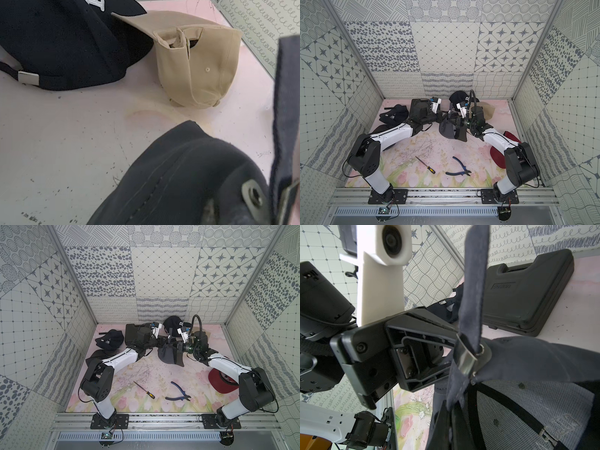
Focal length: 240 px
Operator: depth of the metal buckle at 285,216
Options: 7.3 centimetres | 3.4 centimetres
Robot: 7.3 centimetres
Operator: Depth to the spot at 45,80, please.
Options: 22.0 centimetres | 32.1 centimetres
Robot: 32.1 centimetres
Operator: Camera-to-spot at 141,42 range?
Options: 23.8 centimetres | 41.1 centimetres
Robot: 41.1 centimetres
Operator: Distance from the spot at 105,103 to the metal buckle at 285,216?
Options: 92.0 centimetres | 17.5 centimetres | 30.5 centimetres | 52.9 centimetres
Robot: 30.5 centimetres
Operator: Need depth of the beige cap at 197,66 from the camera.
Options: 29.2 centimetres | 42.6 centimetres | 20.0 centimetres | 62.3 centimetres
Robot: 42.6 centimetres
